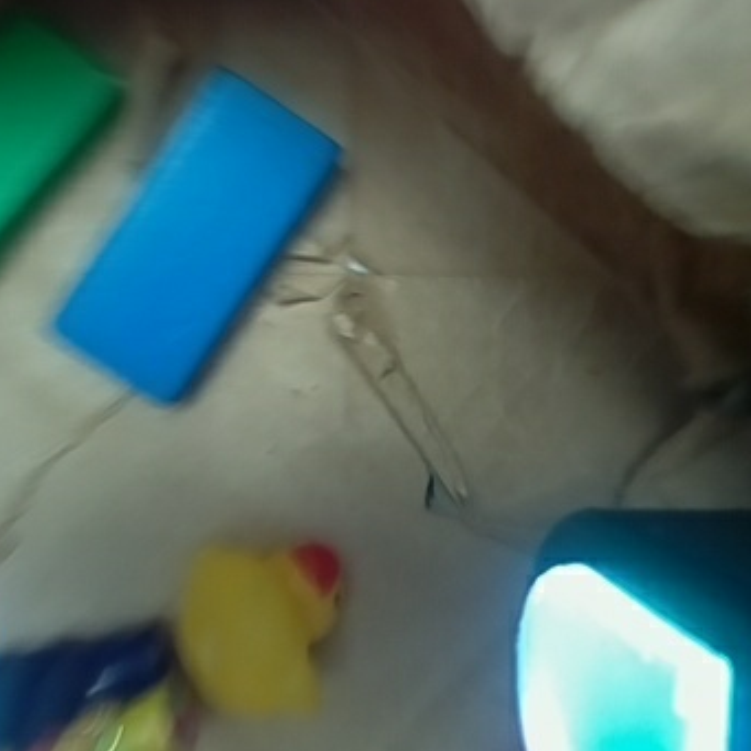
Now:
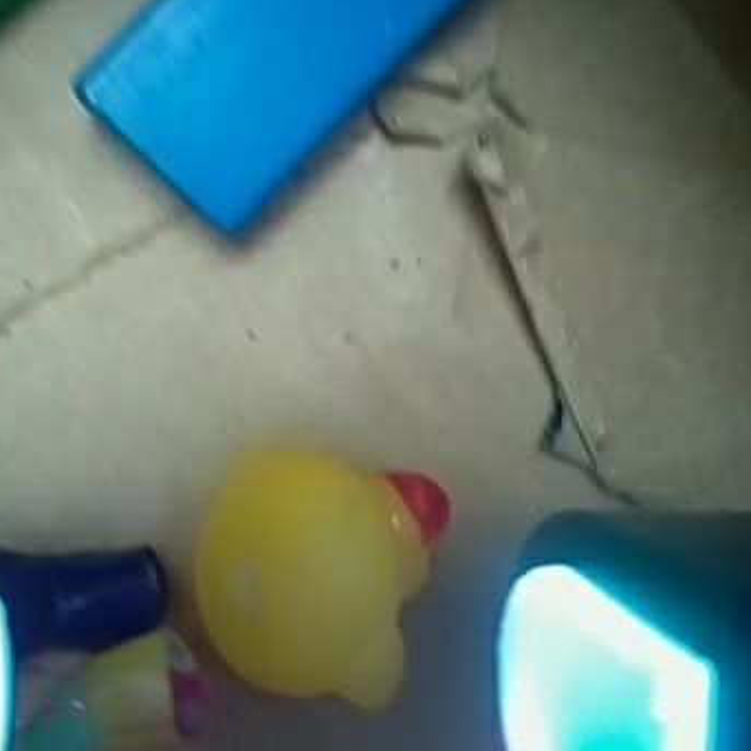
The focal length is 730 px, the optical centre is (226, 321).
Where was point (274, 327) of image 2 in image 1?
[218, 452]
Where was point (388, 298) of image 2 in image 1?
[296, 418]
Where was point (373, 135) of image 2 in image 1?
[267, 303]
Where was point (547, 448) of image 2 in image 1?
[429, 508]
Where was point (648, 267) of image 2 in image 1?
[487, 361]
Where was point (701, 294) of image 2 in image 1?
[531, 373]
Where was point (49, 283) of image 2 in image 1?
[60, 447]
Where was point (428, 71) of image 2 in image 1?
[298, 251]
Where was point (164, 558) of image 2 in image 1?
[168, 625]
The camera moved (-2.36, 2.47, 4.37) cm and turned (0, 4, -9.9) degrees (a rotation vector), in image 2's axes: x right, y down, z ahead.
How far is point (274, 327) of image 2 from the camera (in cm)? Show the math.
Same point in image 1: (218, 452)
Lens distortion: small
With the camera's turn undone = (218, 452) rotated by (0, -4, 9.9) degrees = (145, 445)
Disparity in x = 145 − 274 = -129 px
Pixels from centre = 145 − 226 = -81 px
Depth = (focal length × move right − pixels from centre × move ahead) ÷ disparity = (730 × (-2.36) − (-81) × 4.37) ÷ (-129) = (-1722.8 − (-353.97)) ÷ (-129) = -1368.83 ÷ (-129) = 10.6 cm
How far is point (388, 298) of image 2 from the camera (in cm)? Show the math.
Same point in image 1: (296, 418)
Lens distortion: small
With the camera's turn undone = (296, 418) rotated by (0, -4, 9.9) degrees = (227, 424)
Disparity in x = 227 − 388 = -161 px
Pixels from centre = 227 − 226 = 1 px
Depth = (focal length × move right − pixels from centre × move ahead) ÷ disparity = (730 × (-2.36) − 1 × 4.37) ÷ (-161) = (-1722.8 − 4.37) ÷ (-161) = -1727.17 ÷ (-161) = 10.7 cm
